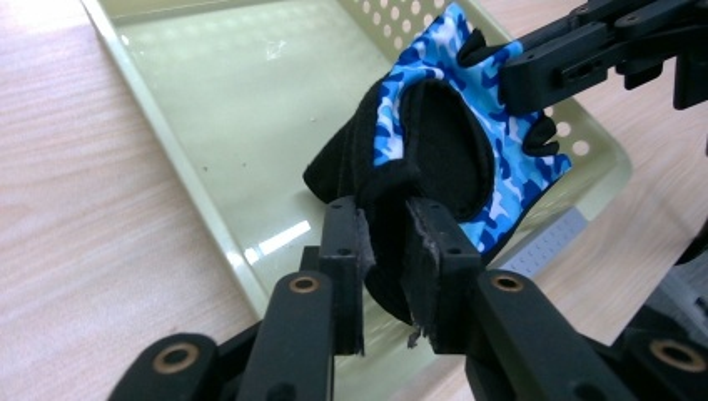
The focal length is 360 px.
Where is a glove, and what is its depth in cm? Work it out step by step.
Location: (431, 142)
Opposite edges: (365, 97), (513, 231)
Apparent size = √((513 − 365)² + (231 − 97)²) = 200 px
True size ≈ 7.9 cm
Depth = focal length × true size ÷ apparent size = 360 × 7.9 ÷ 200 = 14.2 cm
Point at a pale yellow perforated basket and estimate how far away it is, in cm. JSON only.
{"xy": [251, 72], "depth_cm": 25.8}
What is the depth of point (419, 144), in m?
0.133
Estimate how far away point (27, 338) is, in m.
0.154
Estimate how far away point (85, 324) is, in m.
0.162
